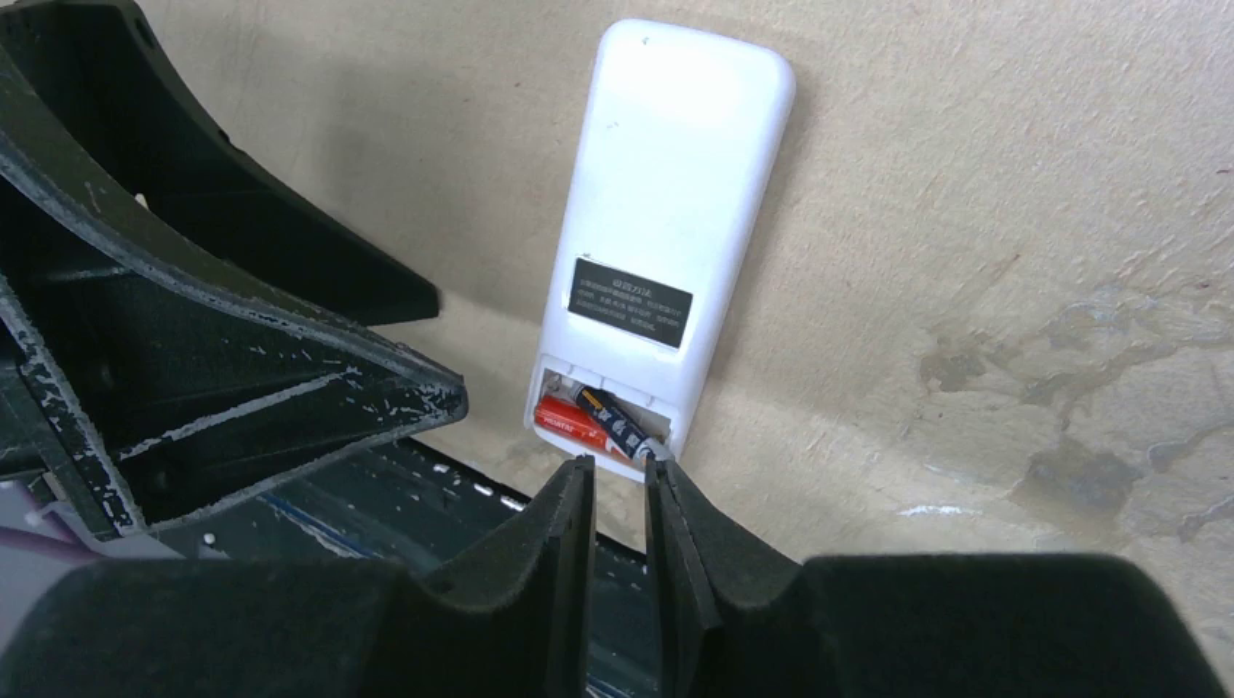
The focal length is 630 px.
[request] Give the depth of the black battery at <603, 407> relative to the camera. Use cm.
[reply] Approximately 19.9 cm
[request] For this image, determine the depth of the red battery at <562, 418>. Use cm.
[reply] Approximately 20.8 cm
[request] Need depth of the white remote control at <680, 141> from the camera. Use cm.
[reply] Approximately 16.6 cm
